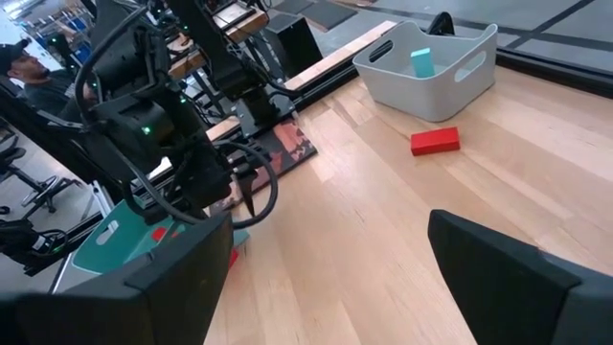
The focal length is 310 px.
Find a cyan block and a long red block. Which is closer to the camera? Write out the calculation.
Cyan block: pixel (420, 56), depth ≈ 49.1 cm
Long red block: pixel (439, 140), depth ≈ 41.0 cm
Comparison: 41.0 < 49.1
Answer: long red block
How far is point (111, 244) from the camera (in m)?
0.511
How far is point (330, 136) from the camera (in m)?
0.552
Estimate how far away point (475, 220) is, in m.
0.325
